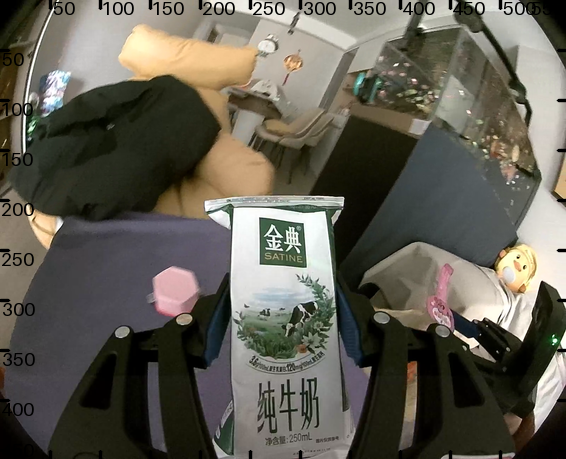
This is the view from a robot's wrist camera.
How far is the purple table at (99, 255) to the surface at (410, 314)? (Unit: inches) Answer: Roughly 23.6 inches.
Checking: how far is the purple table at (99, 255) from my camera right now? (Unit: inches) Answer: Estimated at 10.4 inches.
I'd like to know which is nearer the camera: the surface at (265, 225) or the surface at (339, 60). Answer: It's the surface at (265, 225).
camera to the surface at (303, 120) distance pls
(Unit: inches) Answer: Its depth is about 83.3 inches.
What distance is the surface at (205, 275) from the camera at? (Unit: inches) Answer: That's 13.1 inches.
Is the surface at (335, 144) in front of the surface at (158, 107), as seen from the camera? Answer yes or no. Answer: no
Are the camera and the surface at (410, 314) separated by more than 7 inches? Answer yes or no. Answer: yes
